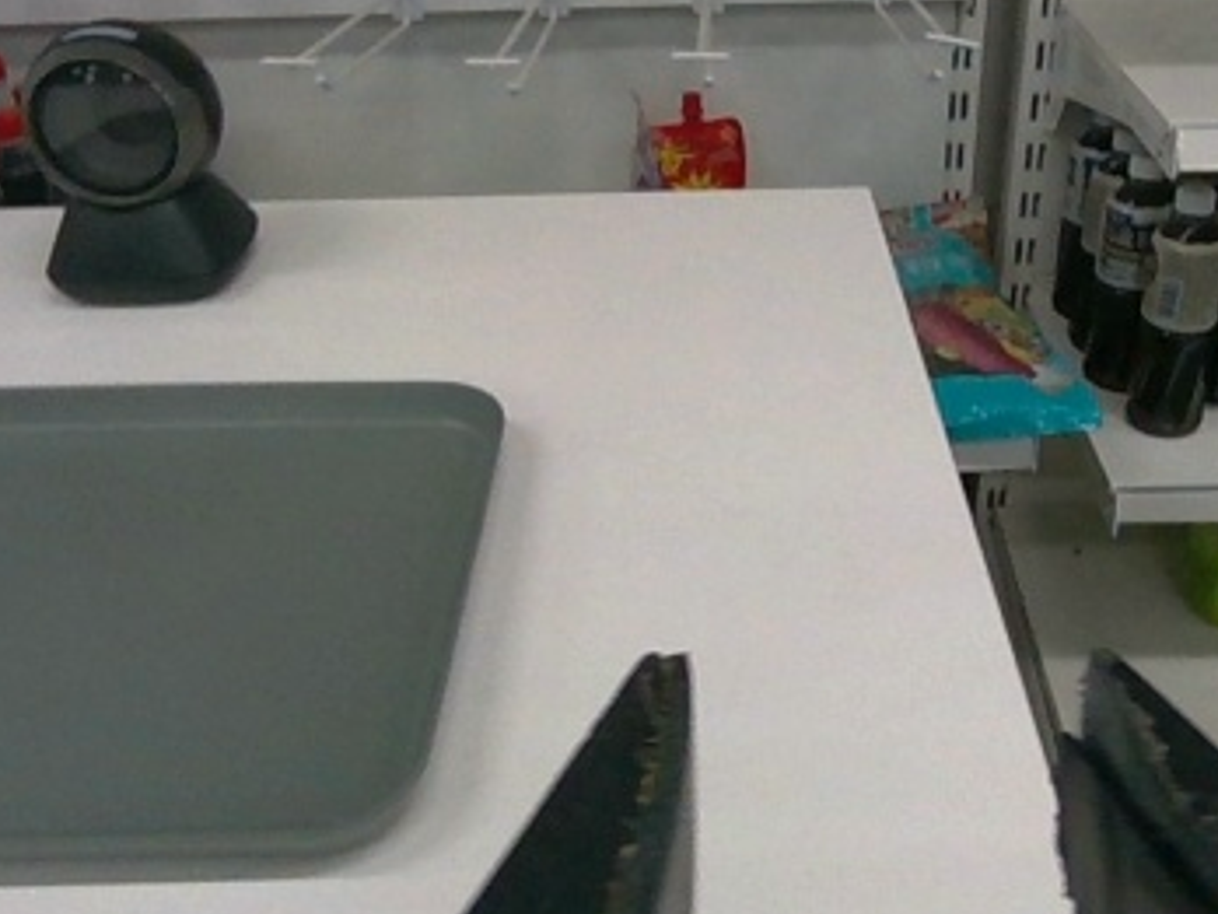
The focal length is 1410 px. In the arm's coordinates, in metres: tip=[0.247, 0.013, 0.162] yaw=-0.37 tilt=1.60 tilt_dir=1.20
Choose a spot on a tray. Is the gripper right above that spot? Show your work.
Tray: pixel (253, 618)
Spot straight below the gripper: below the picture
Offset right in the picture ~ -0.182 m
Offset up in the picture ~ 0.307 m
Picture right, in the arm's axes = (cos(yaw), sin(yaw)) = (cos(-0.37), sin(-0.37)) = (0.932, -0.362)
Picture up, in the arm's axes = (-sin(yaw), cos(yaw)) = (0.362, 0.932)
Move = offset right * picture right + offset up * picture up = -0.182 * (0.932, -0.362) + 0.307 * (0.362, 0.932) = (-0.058, 0.352) m
Target = tip + move = (0.247, 0.013) + (-0.058, 0.352) = (0.189, 0.365) m
Length of the move = sqrt((-0.058)**2 + 0.352**2) = 0.357 m
Lined up (within 0.02 m)? 0.357 >= 0.02, so no
